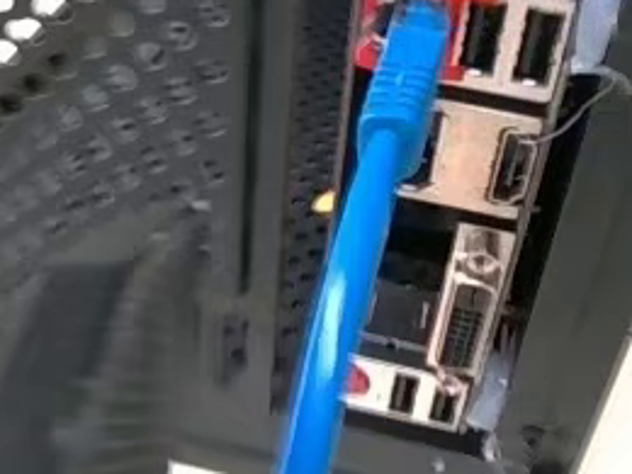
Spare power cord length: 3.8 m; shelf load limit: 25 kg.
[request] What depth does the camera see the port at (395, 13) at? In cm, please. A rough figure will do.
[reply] 14
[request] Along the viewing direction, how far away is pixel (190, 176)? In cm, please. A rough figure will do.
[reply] 17
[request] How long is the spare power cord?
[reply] The spare power cord is 3.8 m long.
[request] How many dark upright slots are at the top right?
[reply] Two slots
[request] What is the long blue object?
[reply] It is a network cable.
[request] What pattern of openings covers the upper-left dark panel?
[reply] Holes
